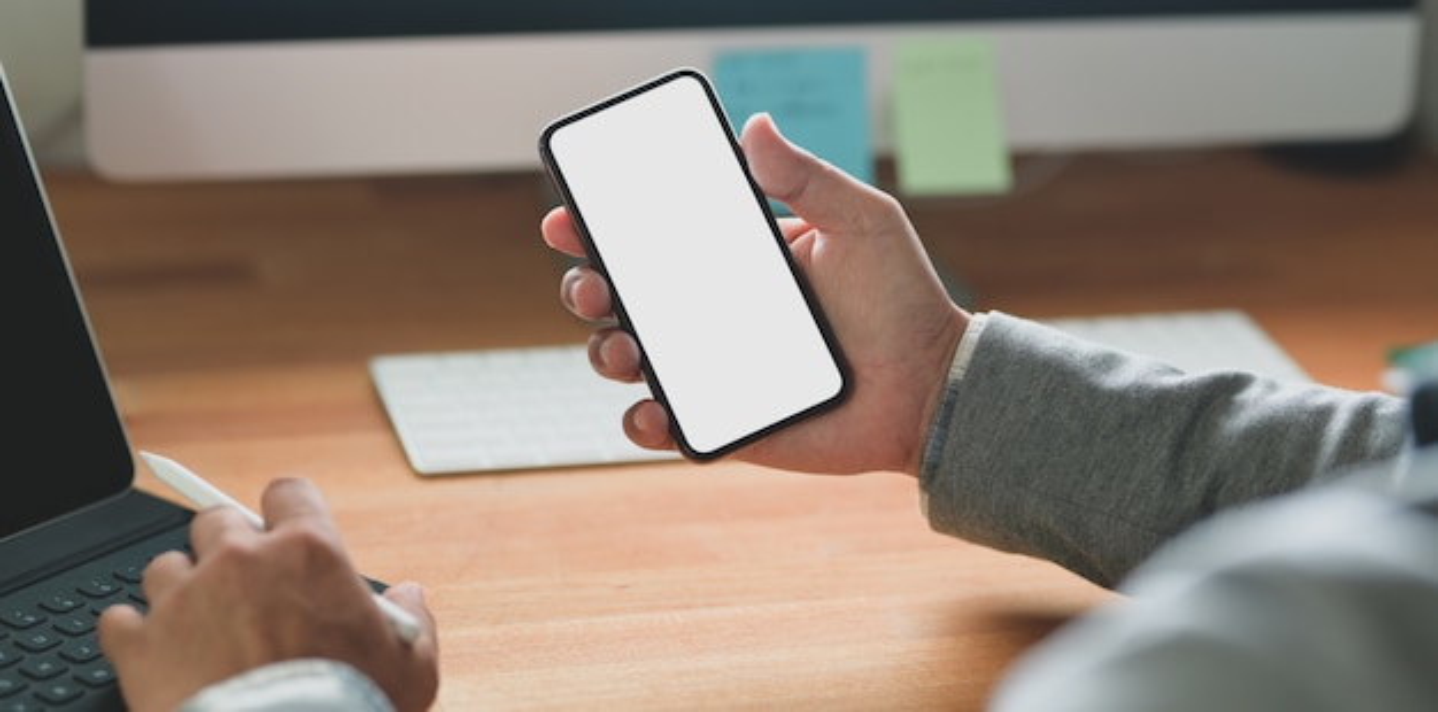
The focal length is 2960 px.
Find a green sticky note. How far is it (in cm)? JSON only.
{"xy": [947, 118], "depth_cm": 153.3}
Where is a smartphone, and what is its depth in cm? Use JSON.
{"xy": [697, 262], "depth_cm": 125.1}
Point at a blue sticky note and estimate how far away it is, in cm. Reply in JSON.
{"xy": [805, 99], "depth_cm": 151.0}
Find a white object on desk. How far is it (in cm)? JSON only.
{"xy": [591, 407], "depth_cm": 136.4}
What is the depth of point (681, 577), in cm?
122.8
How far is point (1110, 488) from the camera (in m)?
1.198
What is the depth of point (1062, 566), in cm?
121.8
